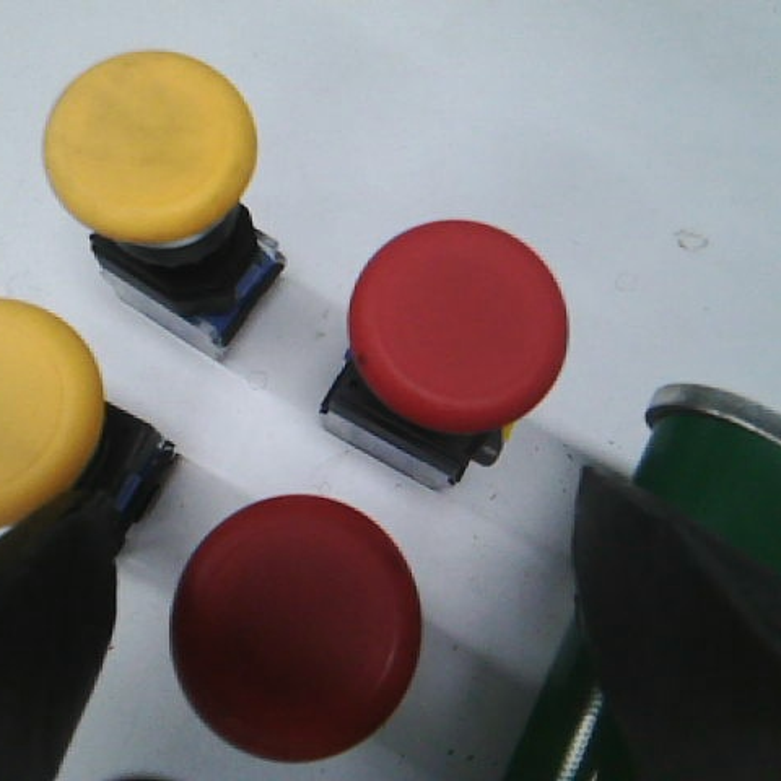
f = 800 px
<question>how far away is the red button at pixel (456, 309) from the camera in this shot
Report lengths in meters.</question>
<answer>0.136 m.</answer>
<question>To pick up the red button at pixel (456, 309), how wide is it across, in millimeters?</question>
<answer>37 mm.</answer>
